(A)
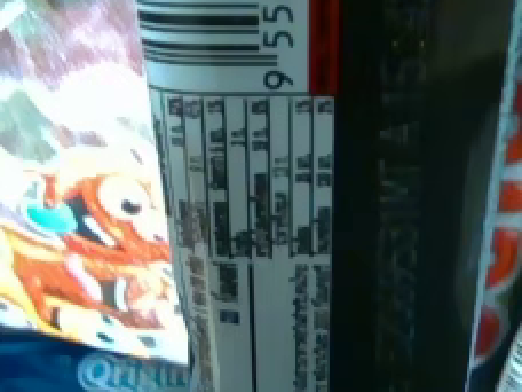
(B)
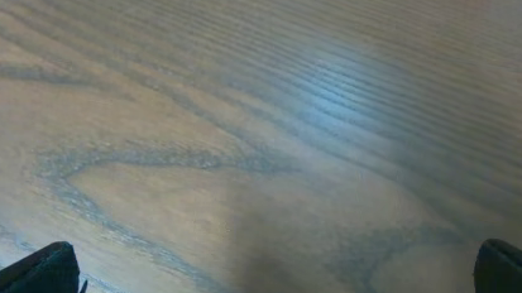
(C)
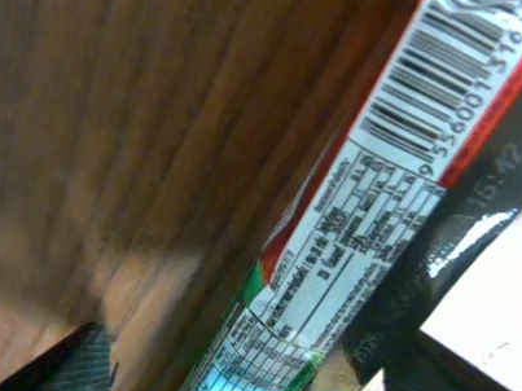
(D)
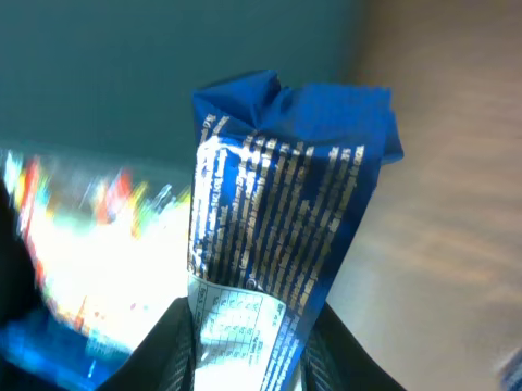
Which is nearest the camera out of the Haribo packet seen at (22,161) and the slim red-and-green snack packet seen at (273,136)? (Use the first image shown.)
The slim red-and-green snack packet.
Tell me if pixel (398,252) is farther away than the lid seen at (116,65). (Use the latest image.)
Yes.
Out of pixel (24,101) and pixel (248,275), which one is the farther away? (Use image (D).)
Pixel (24,101).
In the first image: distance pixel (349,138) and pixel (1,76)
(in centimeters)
7.8 cm.
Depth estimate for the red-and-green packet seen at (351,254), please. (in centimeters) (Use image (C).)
6.0 cm.
